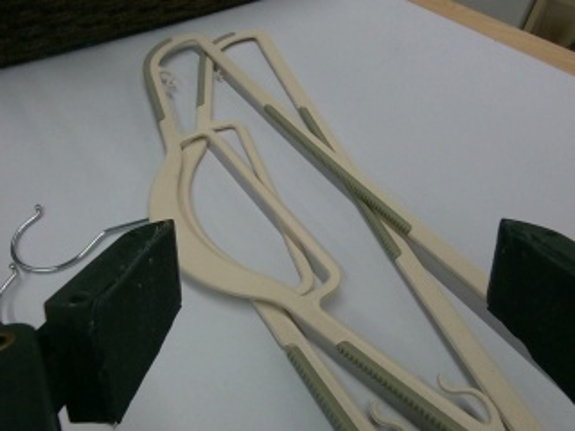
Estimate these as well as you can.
Give me the depth of the spot at (185, 70). 34.1 centimetres
Estimate the camera's range to the spot at (566, 117). 30.3 centimetres
Between the spot at (451, 264) and the spot at (185, 70), how far is it? 26.8 centimetres
Roughly how much farther back than the spot at (451, 264) is the spot at (69, 26)? 13.0 centimetres
